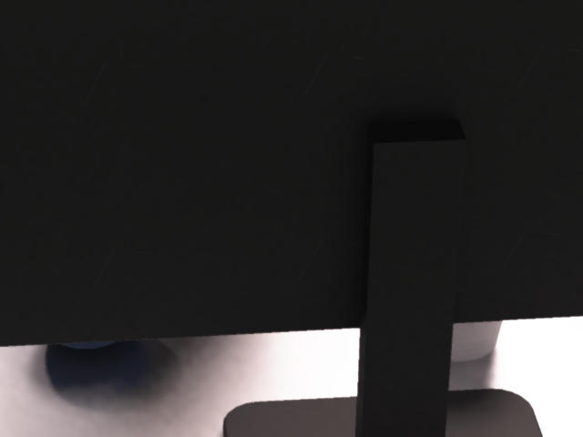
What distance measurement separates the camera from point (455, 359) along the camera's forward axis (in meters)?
1.408

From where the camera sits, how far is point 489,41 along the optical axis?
1.119m

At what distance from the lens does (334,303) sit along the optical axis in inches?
47.46

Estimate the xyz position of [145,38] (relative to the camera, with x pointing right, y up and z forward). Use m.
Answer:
(-0.084, 0.103, 1.094)

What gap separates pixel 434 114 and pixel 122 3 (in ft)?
0.657

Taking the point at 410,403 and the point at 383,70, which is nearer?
the point at 383,70

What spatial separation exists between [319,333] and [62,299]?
305mm

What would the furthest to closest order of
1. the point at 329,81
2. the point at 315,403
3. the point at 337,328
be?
the point at 315,403, the point at 337,328, the point at 329,81

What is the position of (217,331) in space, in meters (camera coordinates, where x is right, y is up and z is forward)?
(-0.047, -0.072, 1.207)

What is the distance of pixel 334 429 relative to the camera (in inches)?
52.07

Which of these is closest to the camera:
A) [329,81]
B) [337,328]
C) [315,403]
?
[329,81]

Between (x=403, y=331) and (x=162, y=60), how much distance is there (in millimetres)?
234

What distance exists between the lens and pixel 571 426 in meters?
1.345

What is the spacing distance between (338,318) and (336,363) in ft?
0.651

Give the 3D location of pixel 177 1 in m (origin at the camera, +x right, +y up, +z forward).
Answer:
(-0.065, 0.123, 1.084)

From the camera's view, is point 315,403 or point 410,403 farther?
point 315,403

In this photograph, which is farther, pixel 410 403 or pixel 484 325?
pixel 484 325

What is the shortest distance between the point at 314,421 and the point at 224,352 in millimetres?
115

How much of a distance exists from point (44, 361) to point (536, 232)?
0.405 m

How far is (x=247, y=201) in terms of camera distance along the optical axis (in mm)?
1159

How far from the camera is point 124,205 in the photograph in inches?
45.29

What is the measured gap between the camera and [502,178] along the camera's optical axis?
3.840 feet

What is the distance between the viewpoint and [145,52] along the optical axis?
1.098m
